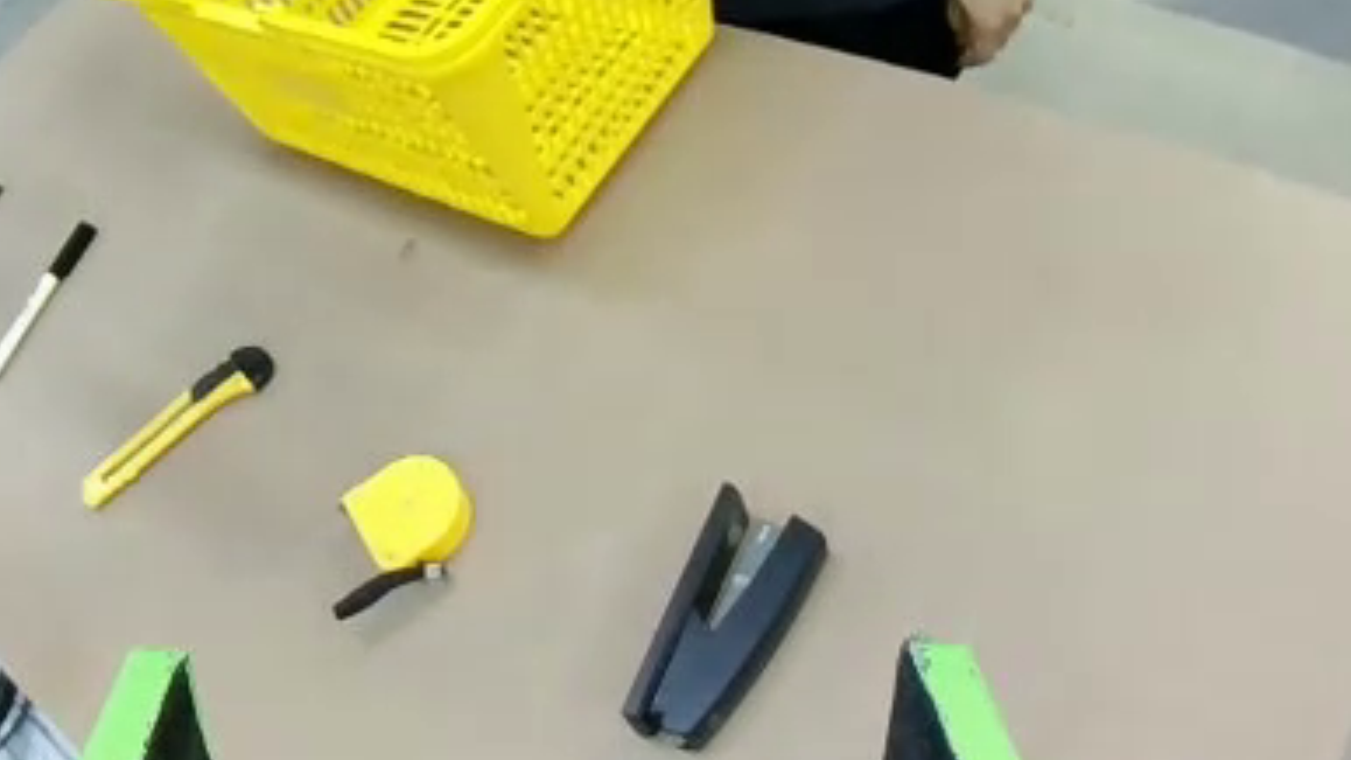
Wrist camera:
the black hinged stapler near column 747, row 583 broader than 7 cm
no
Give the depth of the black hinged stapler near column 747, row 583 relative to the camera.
around 56.0 cm
